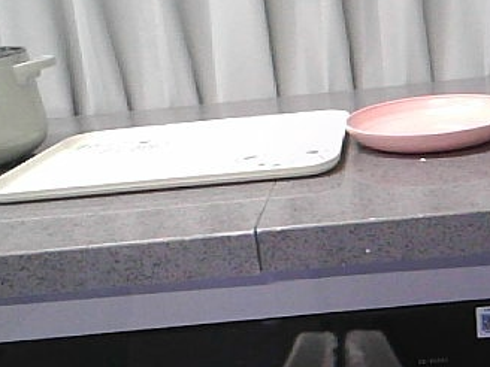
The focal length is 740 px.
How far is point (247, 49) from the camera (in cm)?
120.6
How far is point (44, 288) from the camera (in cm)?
63.7
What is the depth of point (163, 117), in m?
1.168
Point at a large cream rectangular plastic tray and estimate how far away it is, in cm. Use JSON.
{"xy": [263, 151], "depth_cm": 84.8}
